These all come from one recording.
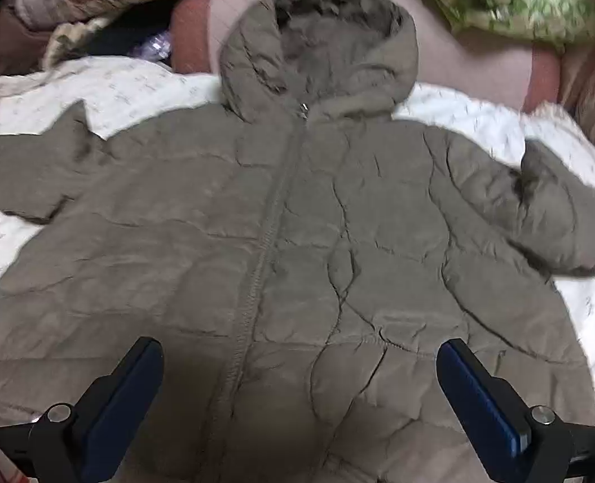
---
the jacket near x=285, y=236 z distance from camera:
11.2 inches
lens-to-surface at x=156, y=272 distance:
9.9 inches
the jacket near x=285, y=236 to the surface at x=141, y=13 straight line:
25.9 inches
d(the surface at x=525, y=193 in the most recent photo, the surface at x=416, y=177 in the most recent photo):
4.5 inches
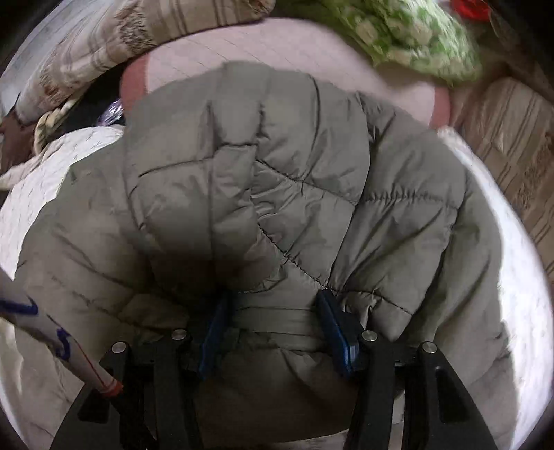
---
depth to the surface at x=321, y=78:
11.3 inches
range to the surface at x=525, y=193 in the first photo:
11.1 inches
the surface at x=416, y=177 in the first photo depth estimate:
13.3 inches
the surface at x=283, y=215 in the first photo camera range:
11.8 inches
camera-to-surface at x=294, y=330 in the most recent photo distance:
3.9 inches
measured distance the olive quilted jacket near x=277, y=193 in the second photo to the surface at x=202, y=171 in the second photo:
1.6 inches
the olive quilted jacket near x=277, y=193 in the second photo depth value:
4.4 inches
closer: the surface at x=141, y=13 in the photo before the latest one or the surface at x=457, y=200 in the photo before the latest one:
The surface at x=457, y=200 in the photo before the latest one
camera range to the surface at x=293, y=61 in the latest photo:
10.6 inches
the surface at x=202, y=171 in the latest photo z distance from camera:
3.4 inches
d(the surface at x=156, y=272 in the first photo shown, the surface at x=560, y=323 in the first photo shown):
12.2 inches
